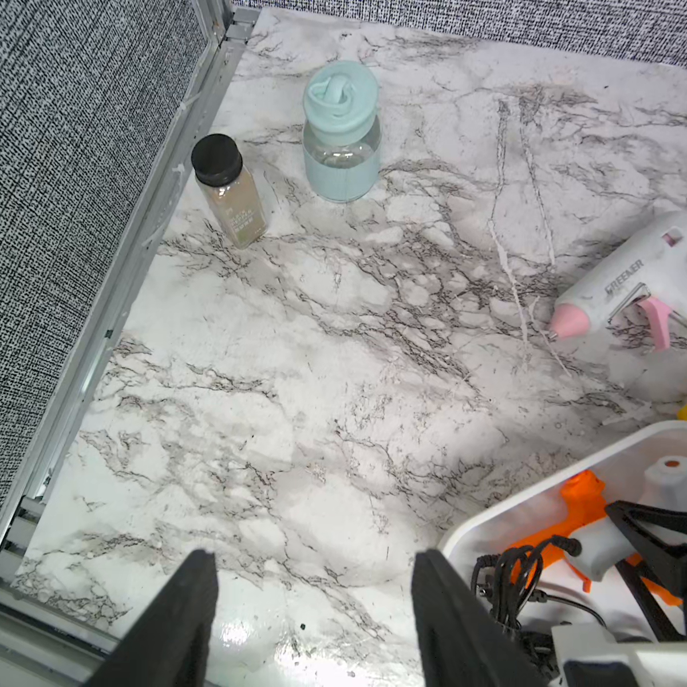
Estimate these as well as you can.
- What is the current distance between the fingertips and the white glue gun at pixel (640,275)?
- 401 mm
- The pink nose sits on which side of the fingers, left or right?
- right
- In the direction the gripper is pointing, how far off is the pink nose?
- 252 mm
